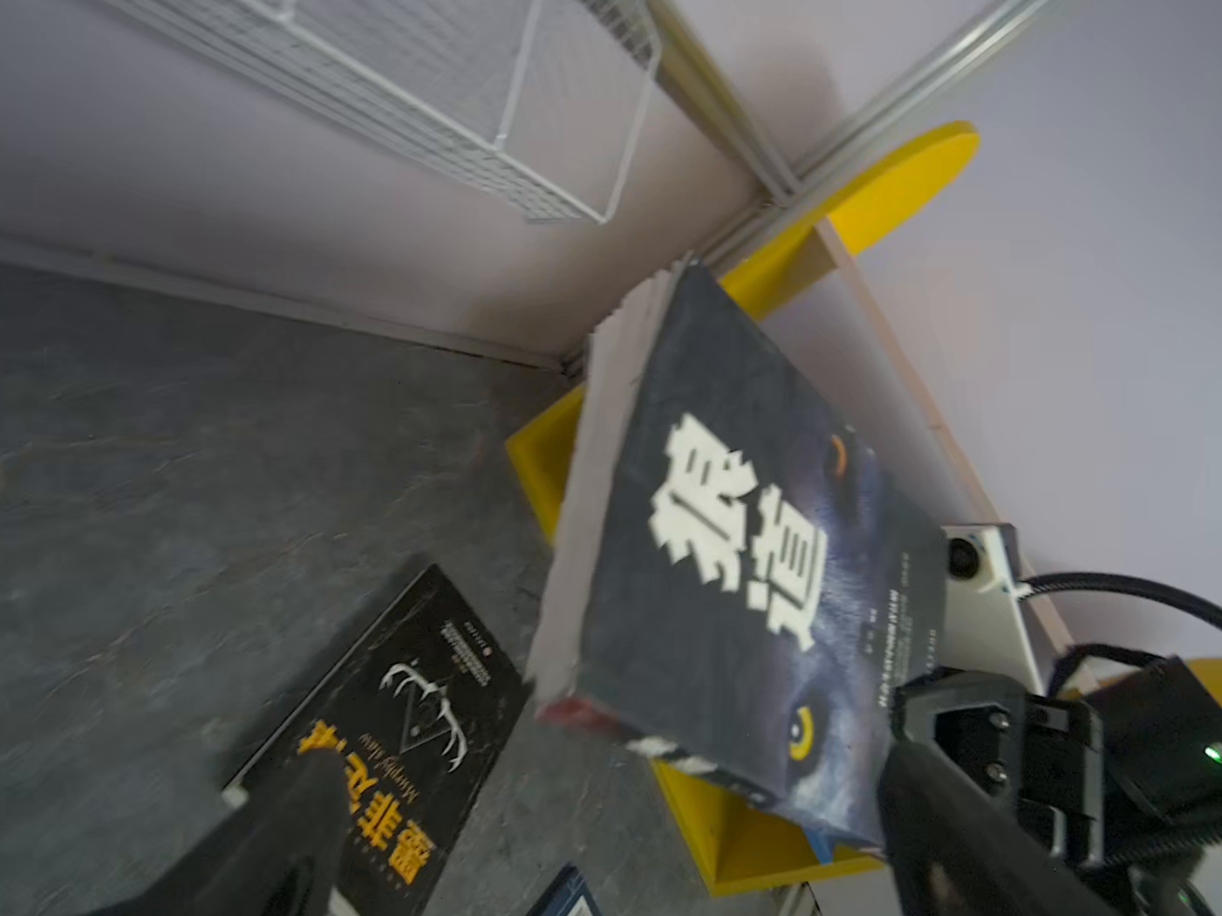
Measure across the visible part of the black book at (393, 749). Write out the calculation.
True size ≈ 14.8 cm
Opposite edges: (320, 682), (467, 816)
Apparent size = √((467 - 320)² + (816 - 682)²) = 199 px
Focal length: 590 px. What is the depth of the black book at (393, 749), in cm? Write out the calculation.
Distance = focal length · true size / apparent size = 590 · 14.8 / 199 = 43.9 cm
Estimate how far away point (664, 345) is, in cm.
18.2
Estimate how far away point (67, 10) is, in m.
0.32
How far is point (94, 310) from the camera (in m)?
0.41
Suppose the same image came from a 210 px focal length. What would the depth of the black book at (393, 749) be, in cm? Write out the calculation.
Distance = focal length · true size / apparent size = 210 · 14.8 / 199 = 15.6 cm
